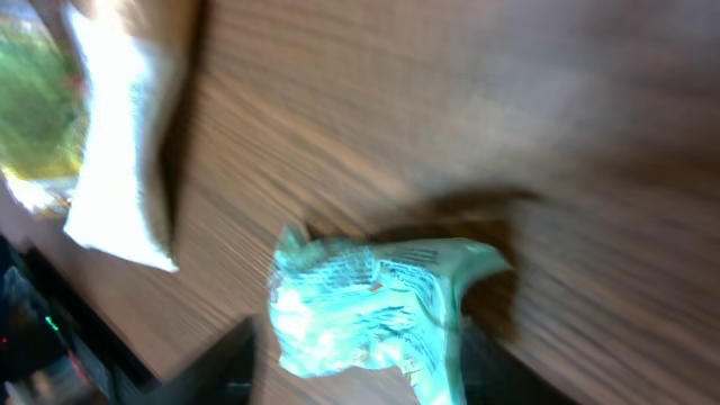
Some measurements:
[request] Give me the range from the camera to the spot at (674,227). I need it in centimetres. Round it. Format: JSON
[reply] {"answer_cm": 11}
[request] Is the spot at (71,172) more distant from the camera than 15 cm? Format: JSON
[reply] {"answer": true}
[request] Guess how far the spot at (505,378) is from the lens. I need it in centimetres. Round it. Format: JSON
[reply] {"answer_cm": 6}
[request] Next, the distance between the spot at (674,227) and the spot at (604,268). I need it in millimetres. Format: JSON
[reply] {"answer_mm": 23}
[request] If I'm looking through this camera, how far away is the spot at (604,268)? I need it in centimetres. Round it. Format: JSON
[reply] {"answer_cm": 12}
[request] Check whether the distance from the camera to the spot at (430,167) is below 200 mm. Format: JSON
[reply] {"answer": true}
